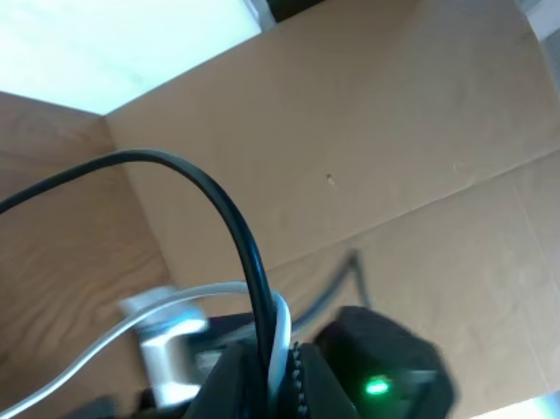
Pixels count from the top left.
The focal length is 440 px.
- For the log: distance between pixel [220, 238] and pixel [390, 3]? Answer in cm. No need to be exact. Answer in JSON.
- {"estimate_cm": 53}
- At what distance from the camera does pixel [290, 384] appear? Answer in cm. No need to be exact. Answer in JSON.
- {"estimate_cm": 8}
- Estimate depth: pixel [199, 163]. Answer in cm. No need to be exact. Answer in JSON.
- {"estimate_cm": 86}
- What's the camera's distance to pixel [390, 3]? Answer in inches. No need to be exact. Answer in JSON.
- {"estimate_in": 31}
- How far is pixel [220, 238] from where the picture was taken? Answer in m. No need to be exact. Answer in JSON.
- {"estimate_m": 0.87}
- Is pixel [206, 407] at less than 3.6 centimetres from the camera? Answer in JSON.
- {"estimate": false}
